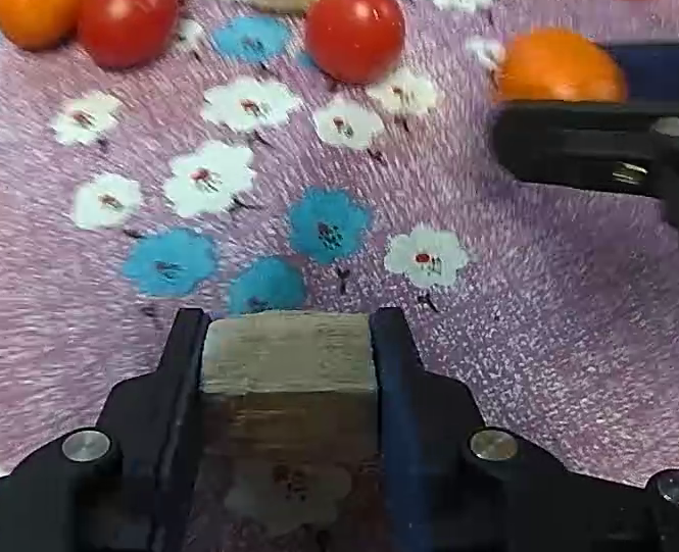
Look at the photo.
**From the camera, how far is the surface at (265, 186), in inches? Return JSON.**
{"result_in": 6.4}

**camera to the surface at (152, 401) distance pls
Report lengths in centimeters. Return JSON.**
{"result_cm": 9.3}

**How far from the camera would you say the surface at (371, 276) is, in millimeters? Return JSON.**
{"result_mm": 154}

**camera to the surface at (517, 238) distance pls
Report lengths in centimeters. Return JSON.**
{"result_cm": 16.5}

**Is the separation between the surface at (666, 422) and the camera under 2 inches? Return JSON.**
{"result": false}

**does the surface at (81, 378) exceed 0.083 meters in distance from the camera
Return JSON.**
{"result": true}

